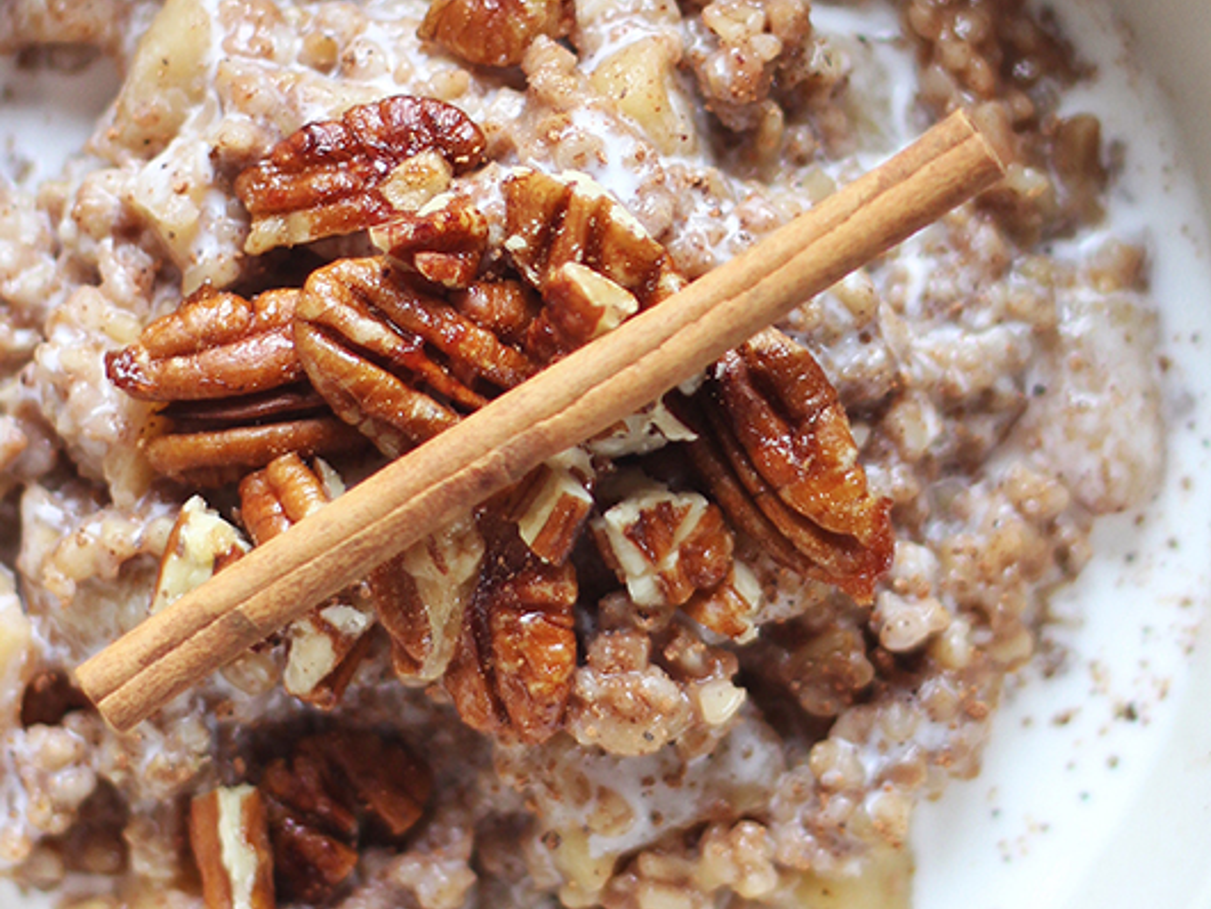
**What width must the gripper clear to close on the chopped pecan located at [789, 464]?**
0.5 in

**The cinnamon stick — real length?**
3.3 in

